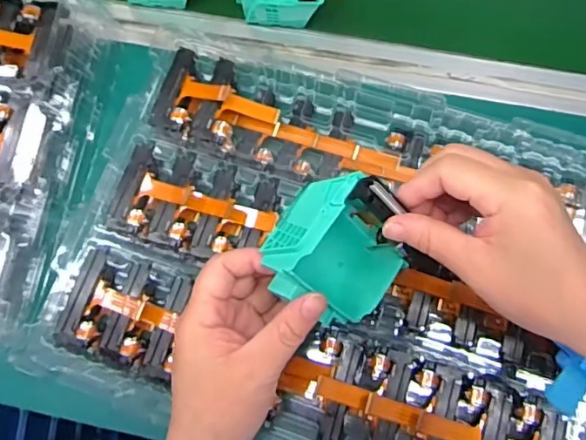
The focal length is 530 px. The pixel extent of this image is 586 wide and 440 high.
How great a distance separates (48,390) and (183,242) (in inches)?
5.35

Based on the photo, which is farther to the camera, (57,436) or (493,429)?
(57,436)

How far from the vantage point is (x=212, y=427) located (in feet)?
0.963

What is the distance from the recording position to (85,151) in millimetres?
439

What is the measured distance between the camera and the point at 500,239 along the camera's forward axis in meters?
0.258

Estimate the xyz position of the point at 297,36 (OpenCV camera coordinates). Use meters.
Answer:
(0.006, -0.165, 0.460)

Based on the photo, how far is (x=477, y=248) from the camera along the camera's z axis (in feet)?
0.877

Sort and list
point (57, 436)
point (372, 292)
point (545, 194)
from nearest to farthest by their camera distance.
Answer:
point (545, 194)
point (372, 292)
point (57, 436)

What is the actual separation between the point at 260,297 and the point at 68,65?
23.9 centimetres

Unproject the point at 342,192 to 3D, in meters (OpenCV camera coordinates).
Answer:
(0.029, -0.016, 0.295)

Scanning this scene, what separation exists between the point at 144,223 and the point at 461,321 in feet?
0.766

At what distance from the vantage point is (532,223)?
0.247 meters

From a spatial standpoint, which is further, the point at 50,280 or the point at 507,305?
the point at 50,280

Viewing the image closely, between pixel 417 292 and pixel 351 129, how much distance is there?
0.134m

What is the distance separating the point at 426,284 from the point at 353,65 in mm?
193

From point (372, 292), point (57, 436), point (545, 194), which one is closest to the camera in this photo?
point (545, 194)

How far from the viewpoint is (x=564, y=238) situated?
0.816 feet

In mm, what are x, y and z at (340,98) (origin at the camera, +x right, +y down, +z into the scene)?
(39, -97, 410)

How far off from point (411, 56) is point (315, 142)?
0.117 m

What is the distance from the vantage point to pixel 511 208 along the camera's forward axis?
0.823ft

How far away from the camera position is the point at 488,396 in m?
0.348

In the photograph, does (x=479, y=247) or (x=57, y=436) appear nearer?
(x=479, y=247)

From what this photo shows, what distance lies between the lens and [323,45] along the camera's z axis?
45.3cm
